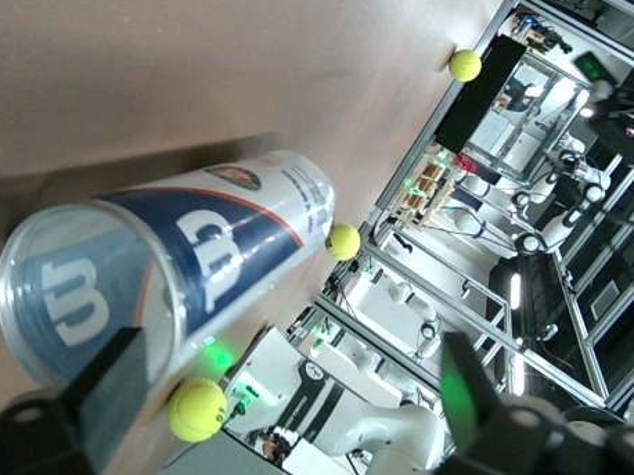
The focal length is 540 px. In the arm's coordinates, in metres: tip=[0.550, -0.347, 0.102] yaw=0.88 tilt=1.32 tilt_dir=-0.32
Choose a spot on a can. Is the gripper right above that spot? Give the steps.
Can: at (172, 256)
Going straight down, the gripper lands at: (135, 247)
Gap right in the picture ≈ 0.005 m
Gap up in the picture ≈ -0.006 m
Picture right, in the arm's axes = (cos(yaw), sin(yaw)) = (cos(0.88), sin(0.88)) = (0.637, 0.771)
Picture up, in the arm's axes = (-sin(yaw), cos(yaw)) = (-0.771, 0.637)
Move = gap right × picture right + gap up × picture up = 0.005 × (0.637, 0.771) + (-0.006) × (-0.771, 0.637) = (0.008, 0.000) m
New position = tip + move = (0.550, -0.347) + (0.008, 0.000) = (0.558, -0.347) m
Length of the move = √(0.008² + 0.000²) = 0.008 m
Lined up (within 0.02 m)? 0.008 < 0.02, so yes
